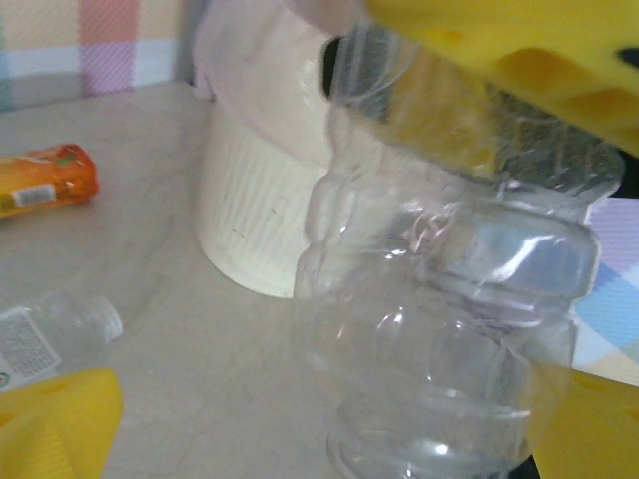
Q1. Looking at this frame, how far are the fingertips from the orange-labelled bottle @ column 46, row 180?
A: 41.3 centimeters
B: 20.8 centimeters
C: 58.0 centimeters
D: 29.3 centimeters
A1. A

